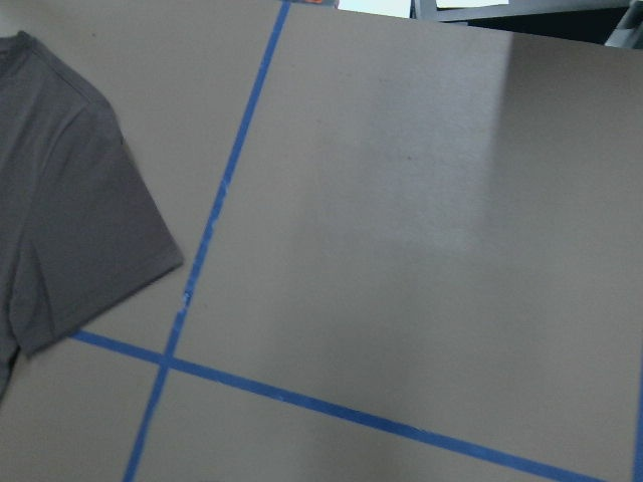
Question: Tell me whether the point at <322, 434> is closer to the camera than the point at <14, 25>.
Answer: Yes

